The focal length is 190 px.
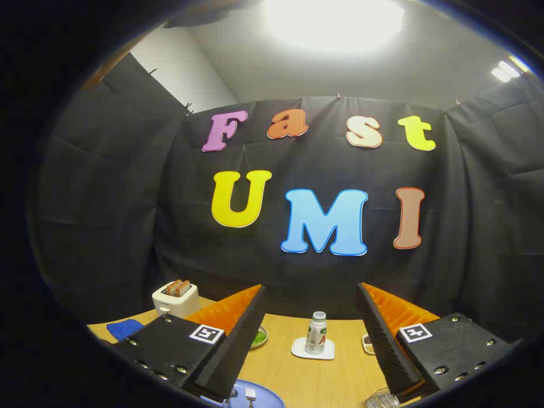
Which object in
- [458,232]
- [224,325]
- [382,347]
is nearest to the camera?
[382,347]

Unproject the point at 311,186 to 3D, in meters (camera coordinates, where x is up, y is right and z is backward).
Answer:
(0.080, 0.156, -0.738)

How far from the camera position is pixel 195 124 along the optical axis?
1052 millimetres

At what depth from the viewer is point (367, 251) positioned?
0.626 metres

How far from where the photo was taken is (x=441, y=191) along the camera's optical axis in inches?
21.49

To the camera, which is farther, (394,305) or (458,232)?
(458,232)

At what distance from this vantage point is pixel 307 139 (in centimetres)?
78.1

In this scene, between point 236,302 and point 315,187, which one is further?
point 315,187

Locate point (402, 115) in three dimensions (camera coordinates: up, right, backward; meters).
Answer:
(0.511, 0.591, -0.654)

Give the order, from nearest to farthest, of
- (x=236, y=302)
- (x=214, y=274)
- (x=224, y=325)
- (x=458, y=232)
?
(x=224, y=325) < (x=236, y=302) < (x=458, y=232) < (x=214, y=274)

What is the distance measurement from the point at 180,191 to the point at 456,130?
1490mm

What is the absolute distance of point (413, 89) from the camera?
1265 mm

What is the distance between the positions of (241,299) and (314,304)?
69.3cm

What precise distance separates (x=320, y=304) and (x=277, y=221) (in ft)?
1.417

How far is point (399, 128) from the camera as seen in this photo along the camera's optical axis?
653mm

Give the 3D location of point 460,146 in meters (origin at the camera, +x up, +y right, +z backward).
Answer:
(0.337, 0.840, -0.505)

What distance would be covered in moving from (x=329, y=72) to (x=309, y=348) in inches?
97.11

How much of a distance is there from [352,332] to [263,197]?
72.5cm

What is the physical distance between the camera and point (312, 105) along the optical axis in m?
0.810

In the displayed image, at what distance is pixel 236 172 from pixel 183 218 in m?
0.400

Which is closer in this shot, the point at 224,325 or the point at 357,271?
the point at 224,325

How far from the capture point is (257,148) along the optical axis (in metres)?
0.856

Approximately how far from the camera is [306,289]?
0.680 meters
